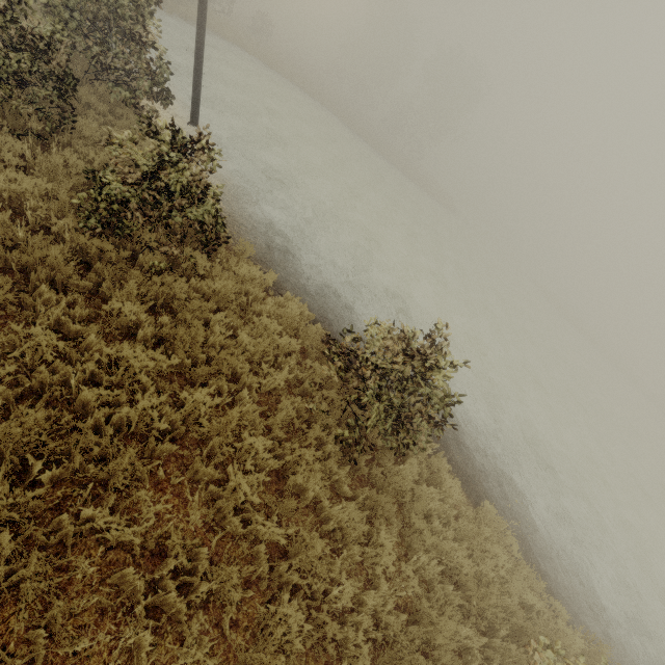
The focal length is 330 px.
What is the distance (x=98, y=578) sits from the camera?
3209 mm

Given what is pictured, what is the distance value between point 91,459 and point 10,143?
18.6 ft

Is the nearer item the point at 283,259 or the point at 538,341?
the point at 283,259

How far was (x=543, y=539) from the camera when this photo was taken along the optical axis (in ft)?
27.5

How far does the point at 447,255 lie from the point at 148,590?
26838 mm

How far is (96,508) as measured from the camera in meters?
3.53

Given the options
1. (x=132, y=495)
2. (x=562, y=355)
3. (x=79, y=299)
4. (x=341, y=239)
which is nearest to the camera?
(x=132, y=495)

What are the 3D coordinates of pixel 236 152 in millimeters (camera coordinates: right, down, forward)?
(-3654, -6854, 12641)

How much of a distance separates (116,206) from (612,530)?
56.5 ft

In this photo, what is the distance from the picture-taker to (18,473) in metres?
3.34

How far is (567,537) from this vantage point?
9281mm

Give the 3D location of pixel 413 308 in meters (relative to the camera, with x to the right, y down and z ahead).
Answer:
(3.33, -1.01, 13.73)

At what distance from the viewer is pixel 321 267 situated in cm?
1071

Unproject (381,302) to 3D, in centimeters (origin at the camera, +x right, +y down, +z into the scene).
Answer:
(177, -106, 1194)

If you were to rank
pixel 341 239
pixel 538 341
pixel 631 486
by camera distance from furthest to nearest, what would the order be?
pixel 538 341 → pixel 631 486 → pixel 341 239

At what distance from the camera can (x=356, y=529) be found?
4.96m

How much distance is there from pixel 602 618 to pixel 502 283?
103ft

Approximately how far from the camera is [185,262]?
20.7ft

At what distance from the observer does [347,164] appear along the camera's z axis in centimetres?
2470

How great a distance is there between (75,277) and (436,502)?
6981mm

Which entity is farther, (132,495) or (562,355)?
(562,355)

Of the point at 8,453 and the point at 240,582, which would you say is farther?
the point at 240,582
